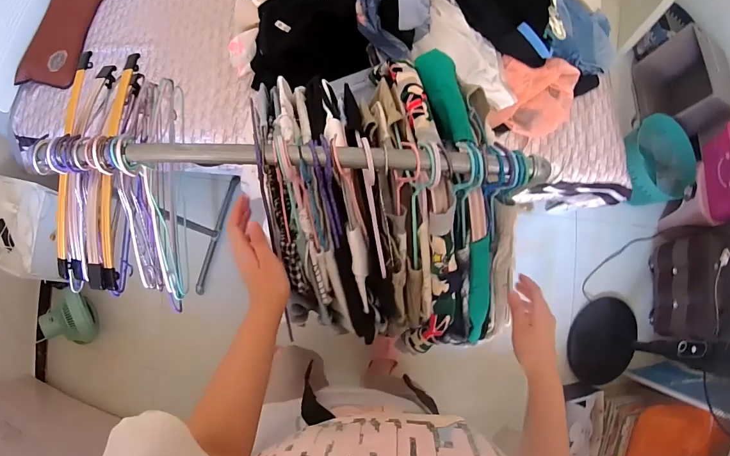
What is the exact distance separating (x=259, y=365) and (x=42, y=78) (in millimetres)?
1176

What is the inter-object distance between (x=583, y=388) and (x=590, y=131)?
0.906 m

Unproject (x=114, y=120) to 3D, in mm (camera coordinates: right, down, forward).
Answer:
(-396, -163, 514)

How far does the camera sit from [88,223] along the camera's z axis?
1.579ft

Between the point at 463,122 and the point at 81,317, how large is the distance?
130.5cm

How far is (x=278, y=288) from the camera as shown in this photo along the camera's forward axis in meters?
0.477

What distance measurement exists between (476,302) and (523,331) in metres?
0.094

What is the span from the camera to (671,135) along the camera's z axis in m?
1.127

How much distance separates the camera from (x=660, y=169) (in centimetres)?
123.4

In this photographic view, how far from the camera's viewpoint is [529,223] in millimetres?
1403

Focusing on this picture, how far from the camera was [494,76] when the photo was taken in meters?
0.888

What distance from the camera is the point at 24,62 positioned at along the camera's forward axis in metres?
0.840

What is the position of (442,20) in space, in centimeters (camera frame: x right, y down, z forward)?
(19.2, -48.7, 82.9)

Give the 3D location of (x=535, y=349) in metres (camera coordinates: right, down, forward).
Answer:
(0.213, 0.154, 0.443)

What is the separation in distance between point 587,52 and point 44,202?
1.721 meters

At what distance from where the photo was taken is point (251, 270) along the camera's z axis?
1.546 ft

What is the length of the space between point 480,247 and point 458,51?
552 millimetres

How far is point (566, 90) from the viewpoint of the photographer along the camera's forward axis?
89.0cm
